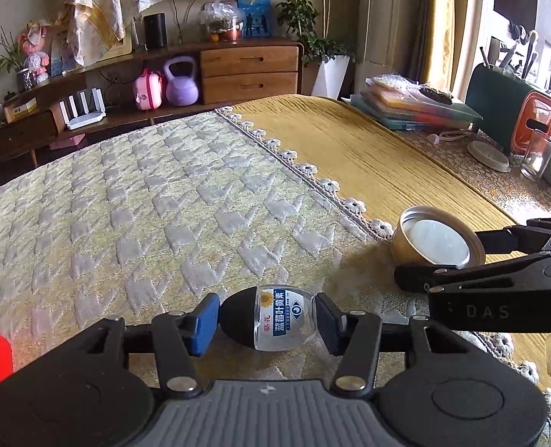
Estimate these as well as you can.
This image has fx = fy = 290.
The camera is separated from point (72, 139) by 1.4 m.
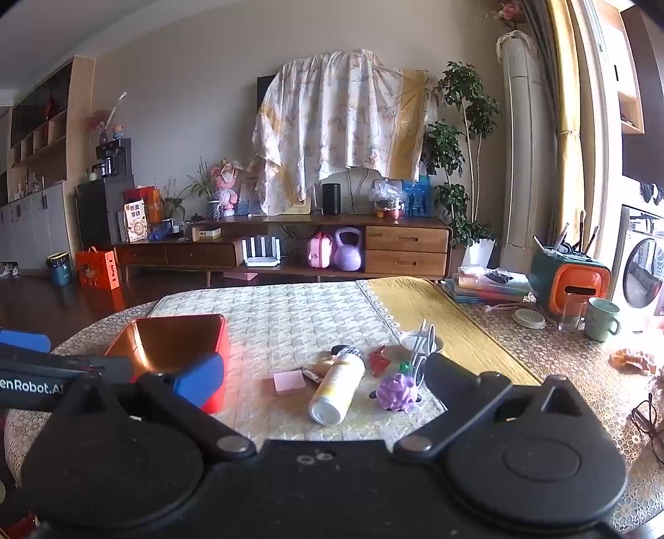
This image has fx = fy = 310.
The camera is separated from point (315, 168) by 1.9 m.
